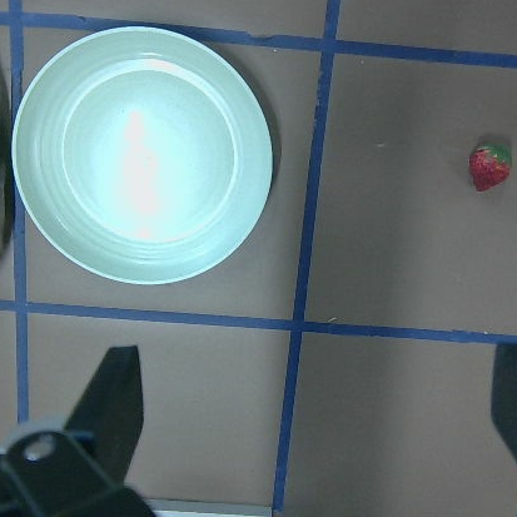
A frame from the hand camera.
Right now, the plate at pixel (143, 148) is 33.6 centimetres from the gripper tips.
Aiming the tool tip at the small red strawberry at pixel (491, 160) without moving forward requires 14.9 centimetres right and 1.9 centimetres up.
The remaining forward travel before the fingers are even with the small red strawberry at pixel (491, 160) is 30.6 centimetres.
